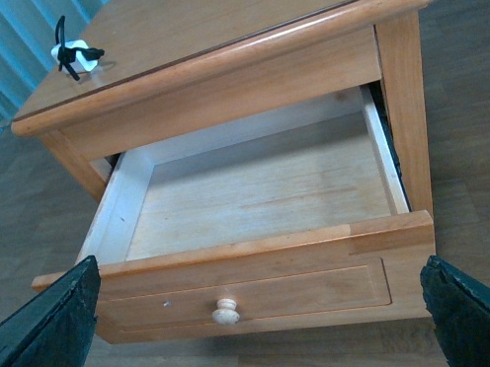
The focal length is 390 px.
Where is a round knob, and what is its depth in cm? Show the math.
Location: (225, 316)
Edge pixels: (226, 299), (226, 324)
Span in pixels = 324 − 299 = 25 px
True span ≈ 2.2 cm
Depth = focal length × true span / span in pixels = 390 × 2.2 / 25 = 34.3 cm
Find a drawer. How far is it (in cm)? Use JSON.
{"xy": [274, 211], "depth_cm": 47.5}
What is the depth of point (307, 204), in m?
0.461
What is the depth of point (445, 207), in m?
0.724
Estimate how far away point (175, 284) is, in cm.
36.3
